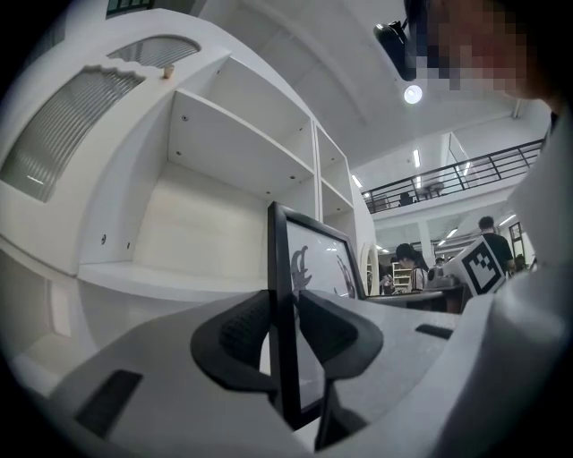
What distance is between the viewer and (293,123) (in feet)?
1.627

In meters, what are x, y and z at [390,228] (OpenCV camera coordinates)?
(2.984, 0.025, 3.300)

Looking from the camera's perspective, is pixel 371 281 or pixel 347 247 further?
pixel 371 281

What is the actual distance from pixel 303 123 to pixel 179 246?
641 millimetres

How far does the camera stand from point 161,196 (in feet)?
0.969

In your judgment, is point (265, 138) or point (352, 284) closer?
point (352, 284)

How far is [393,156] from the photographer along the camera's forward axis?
3.431 meters

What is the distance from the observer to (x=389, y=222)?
10.790 feet

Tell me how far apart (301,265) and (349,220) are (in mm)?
517

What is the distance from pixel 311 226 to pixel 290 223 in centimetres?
2.4

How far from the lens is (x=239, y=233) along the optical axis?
17.41 inches

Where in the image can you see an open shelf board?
(161,277)

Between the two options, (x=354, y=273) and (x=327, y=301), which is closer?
(x=327, y=301)

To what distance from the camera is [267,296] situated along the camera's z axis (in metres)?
0.095

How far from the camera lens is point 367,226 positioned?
1655 millimetres

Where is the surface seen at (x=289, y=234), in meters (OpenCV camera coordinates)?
(0.003, 0.007, 0.126)

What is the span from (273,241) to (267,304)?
0.052 m

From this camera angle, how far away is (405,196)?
3.270m
